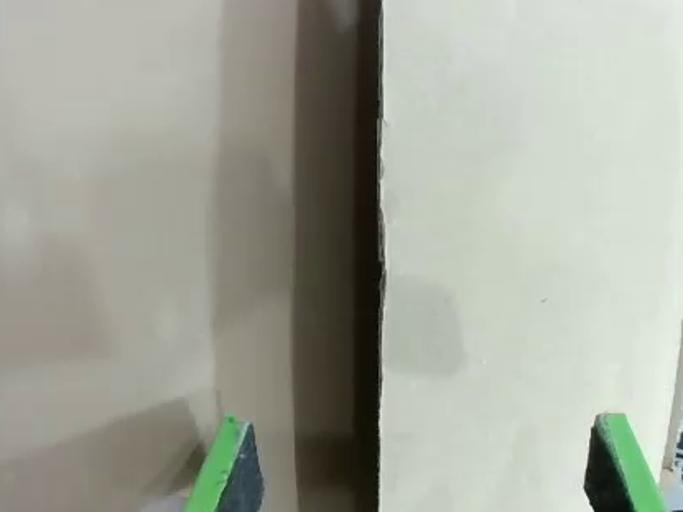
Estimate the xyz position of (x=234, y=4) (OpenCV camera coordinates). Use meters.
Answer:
(-0.029, -0.066, 0.147)

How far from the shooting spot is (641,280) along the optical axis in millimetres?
190

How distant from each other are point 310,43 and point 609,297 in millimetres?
127

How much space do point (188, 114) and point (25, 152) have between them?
44 mm

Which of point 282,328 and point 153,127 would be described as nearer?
point 153,127

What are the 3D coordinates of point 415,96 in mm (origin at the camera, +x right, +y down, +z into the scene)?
(19, -42, 153)

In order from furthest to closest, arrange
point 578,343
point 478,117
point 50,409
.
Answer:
point 578,343, point 478,117, point 50,409

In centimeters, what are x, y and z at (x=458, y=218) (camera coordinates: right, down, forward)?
(3.2, -1.0, 16.2)

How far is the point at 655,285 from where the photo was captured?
193mm

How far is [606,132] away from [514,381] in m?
0.085

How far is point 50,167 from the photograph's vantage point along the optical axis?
112 millimetres

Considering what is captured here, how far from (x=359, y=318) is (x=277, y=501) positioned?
0.068 m

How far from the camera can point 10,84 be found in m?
0.103

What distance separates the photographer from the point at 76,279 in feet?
0.390

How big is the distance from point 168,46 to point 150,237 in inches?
1.78

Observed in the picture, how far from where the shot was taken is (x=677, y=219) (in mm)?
193

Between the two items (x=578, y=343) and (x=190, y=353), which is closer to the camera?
(x=190, y=353)

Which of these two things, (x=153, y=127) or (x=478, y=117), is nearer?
(x=153, y=127)

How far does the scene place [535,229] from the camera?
0.171 metres

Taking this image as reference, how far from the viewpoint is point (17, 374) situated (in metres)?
0.108

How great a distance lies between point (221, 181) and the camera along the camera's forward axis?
0.495 ft

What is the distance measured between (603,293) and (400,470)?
3.46 inches

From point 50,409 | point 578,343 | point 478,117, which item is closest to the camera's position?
point 50,409
